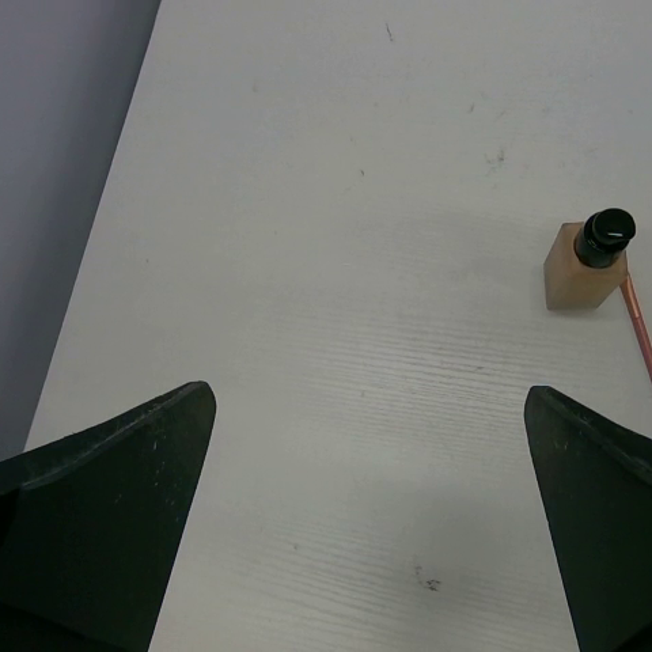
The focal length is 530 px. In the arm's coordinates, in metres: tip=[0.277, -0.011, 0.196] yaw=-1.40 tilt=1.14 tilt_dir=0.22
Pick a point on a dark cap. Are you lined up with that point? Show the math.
Dark cap: pixel (588, 258)
Where the gripper would land if it went straight down: (410, 438)
Offset right in the image ≈ 0.093 m
Offset up in the image ≈ 0.080 m
Image right, in the arm's axes = (cos(yaw), sin(yaw)) = (cos(-1.40), sin(-1.40)) = (0.170, -0.985)
Image up, in the arm's axes = (-sin(yaw), cos(yaw)) = (0.985, 0.170)
Move = offset right * image right + offset up * image up = 0.093 * (0.170, -0.985) + 0.080 * (0.985, 0.170) = (0.095, -0.078) m
New position = tip + move = (0.277, -0.011) + (0.095, -0.078) = (0.372, -0.089) m
Distance to move = sqrt(0.095^2 + (-0.078)^2) = 0.123 m
Lined up (within 0.02 m)? 0.123 >= 0.02, so no
